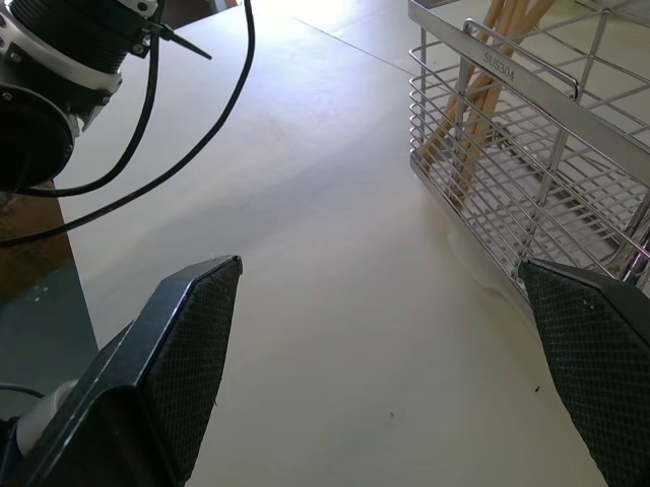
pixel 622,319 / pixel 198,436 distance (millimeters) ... 76
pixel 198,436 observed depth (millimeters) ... 72
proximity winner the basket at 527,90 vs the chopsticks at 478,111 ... basket
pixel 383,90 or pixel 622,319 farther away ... pixel 383,90
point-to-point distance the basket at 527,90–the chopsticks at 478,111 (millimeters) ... 96
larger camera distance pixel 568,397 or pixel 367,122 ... pixel 367,122
